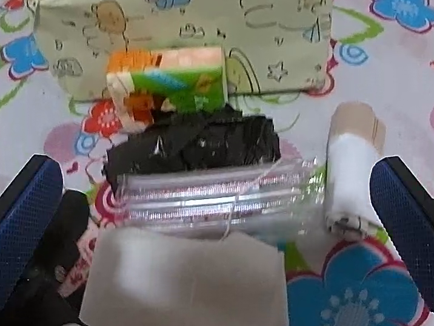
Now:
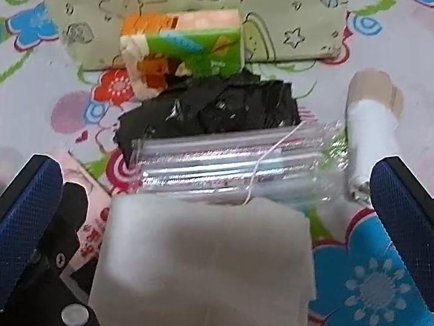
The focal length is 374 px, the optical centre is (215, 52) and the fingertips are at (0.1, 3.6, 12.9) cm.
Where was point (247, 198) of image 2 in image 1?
[226, 232]
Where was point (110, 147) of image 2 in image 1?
[98, 179]
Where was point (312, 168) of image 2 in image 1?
[289, 204]
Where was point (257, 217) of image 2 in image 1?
[234, 251]
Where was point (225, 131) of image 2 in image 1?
[206, 167]
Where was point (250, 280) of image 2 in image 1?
[225, 310]
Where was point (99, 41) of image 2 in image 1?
[87, 75]
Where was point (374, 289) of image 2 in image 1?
[349, 318]
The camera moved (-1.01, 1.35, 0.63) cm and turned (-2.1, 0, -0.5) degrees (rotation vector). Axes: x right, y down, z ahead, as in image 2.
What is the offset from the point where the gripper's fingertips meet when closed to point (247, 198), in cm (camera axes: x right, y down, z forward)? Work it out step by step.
Match in image 1: (226, 232)
Lens distortion: large, but it mostly cancels out here
With the camera's turn undone = (226, 232) rotated by (2.1, 0, 0.5) degrees = (224, 215)
Shift in x = 224 - 247 = -23 px
Pixels from centre = 224 - 215 = 9 px
Depth = (focal length * move right - pixels from centre * move ahead) / shift = (374 * (-1.01) - 9 * 0.63) / (-23) = (-377.74 - 5.67) / (-23) = -383.41 / (-23) = 16.7 cm
Right of the camera: about 1.5 cm
Down from the camera: about 6.9 cm
Offset = (right, down, depth) - fingertips = (1.5, 6.9, 16.7) - (0.1, 3.6, 12.9) = (1.4, 3.3, 3.8) cm
Between the fingers? no
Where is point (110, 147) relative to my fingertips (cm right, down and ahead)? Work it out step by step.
Match in image 1: (98, 179)
Lens distortion: too large to triangulate
Depth: about 21.7 cm
Right of the camera: about -6.4 cm
Down from the camera: about 5.8 cm
Offset = (right, down, depth) - fingertips = (-6.4, 5.8, 21.7) - (0.1, 3.6, 12.9) = (-6.5, 2.2, 8.8) cm
Between the fingers? no
